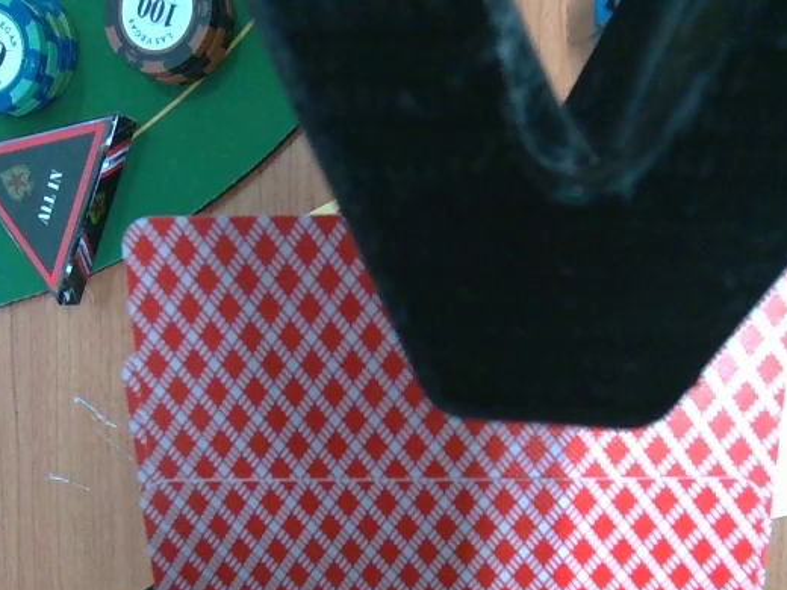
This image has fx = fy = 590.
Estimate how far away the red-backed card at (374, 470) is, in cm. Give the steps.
True size ≈ 6.5 cm
Edges: (139, 470), (772, 470)
Size in the image = 772 - 139 = 633 px
Depth = focal length * true size / size in the image = 590 * 6.5 / 633 = 6.1 cm
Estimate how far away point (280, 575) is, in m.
0.064
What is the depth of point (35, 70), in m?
0.196
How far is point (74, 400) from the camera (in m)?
0.218
